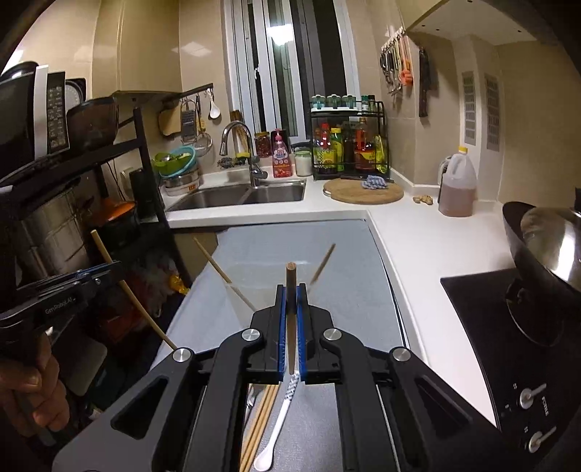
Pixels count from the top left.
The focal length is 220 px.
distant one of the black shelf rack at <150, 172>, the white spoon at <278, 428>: The black shelf rack.
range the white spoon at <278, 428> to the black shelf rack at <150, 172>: 911 mm.
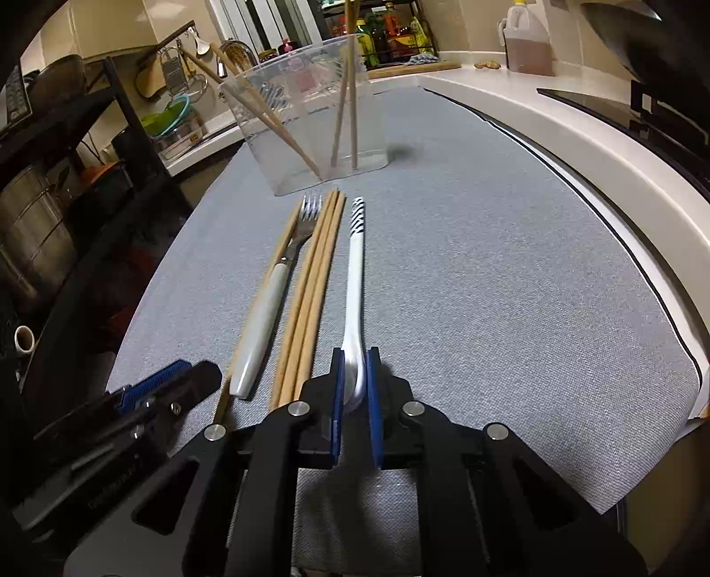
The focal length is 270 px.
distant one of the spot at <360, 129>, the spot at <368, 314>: The spot at <360, 129>.
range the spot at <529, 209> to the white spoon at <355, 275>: 147 mm.
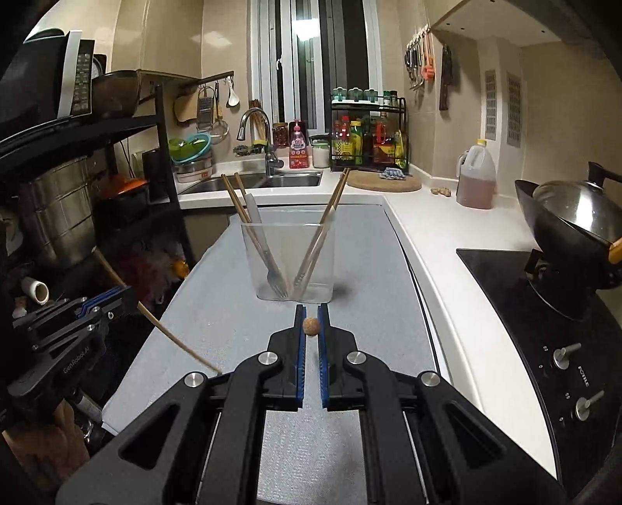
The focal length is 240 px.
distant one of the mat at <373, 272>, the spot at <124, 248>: The spot at <124, 248>.
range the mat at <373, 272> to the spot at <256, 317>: 252 mm.
